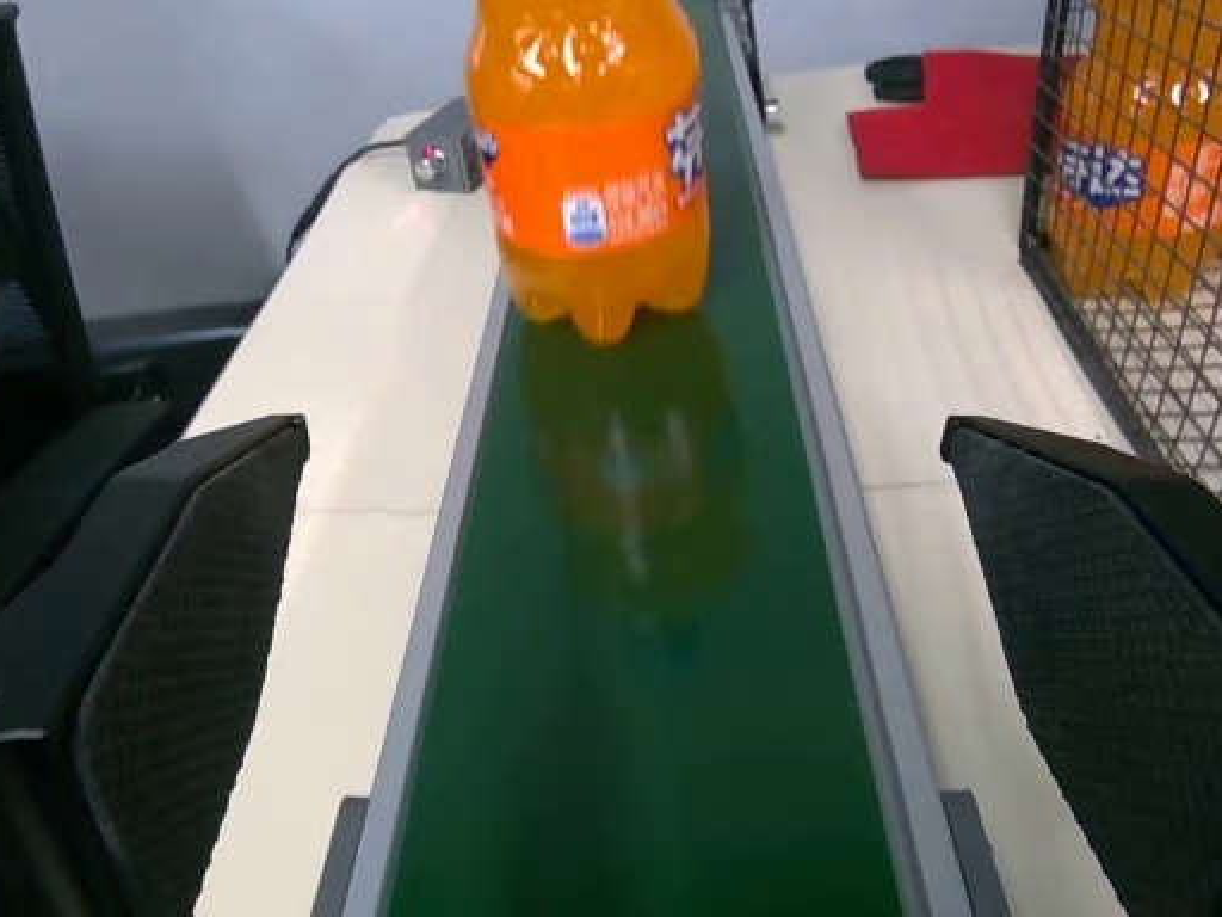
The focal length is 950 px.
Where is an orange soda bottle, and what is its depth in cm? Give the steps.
Location: (583, 101)
Edges: (467, 78), (698, 48)
Apparent span = sqrt((698 - 467)**2 + (78 - 48)**2) = 233 px
Physical span ~ 6.4 cm
Distance = focal length * physical span / apparent span = 950 * 6.4 / 233 = 26.1 cm
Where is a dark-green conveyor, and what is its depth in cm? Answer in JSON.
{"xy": [647, 698], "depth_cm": 17.2}
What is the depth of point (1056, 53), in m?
0.332
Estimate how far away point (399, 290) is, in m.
0.494
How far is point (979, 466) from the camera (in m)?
0.096
